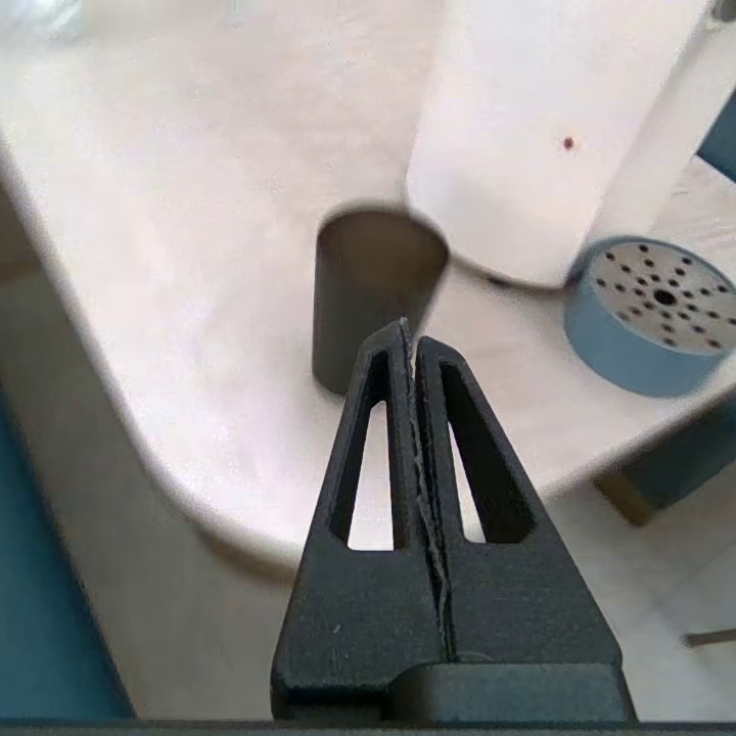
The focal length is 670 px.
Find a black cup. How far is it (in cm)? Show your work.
Pixel: (381, 248)
Edges: (315, 297), (428, 302)
Size in pixels = √((428 − 315)² + (302 − 297)²) = 113 px
Actual size ≈ 6.9 cm
Distance from the camera = focal length × actual size ÷ size in pixels = 670 × 6.9 ÷ 113 = 40.9 cm
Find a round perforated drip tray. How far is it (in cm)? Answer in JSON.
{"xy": [668, 294], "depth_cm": 49.7}
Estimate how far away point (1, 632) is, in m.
0.617
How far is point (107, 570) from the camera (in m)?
1.102
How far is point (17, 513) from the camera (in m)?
0.703
